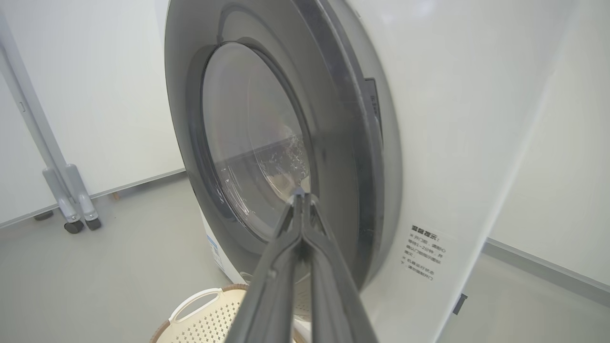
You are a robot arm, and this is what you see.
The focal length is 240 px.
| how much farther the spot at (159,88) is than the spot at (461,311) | 403 mm |
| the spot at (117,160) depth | 1028 mm |
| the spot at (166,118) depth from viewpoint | 1095 mm |
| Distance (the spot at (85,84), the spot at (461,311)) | 1462 mm |
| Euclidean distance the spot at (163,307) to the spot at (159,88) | 880 mm |
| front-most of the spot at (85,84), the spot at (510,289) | the spot at (510,289) |
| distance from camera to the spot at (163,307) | 611 mm |
